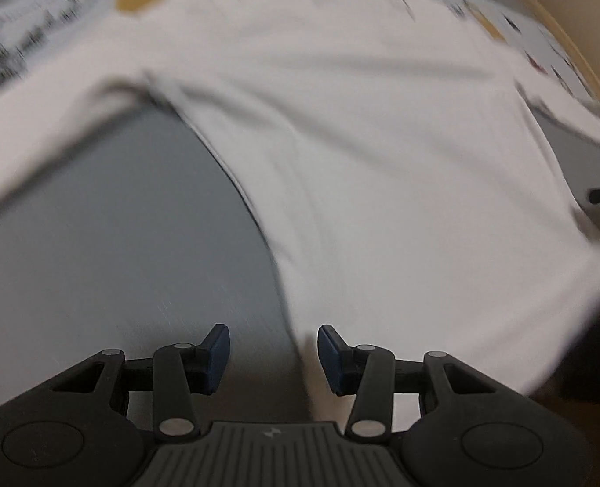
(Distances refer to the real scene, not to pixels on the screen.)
The distance from point column 42, row 88 to point column 307, row 327 is 33 centimeters.
Along the camera's viewing axis, point column 401, row 236 is 25 centimeters out.
The scene depth at point column 542, row 174 is 35 centimeters.
As the crow flies, point column 75, row 358 to point column 199, row 47 is 30 centimeters.
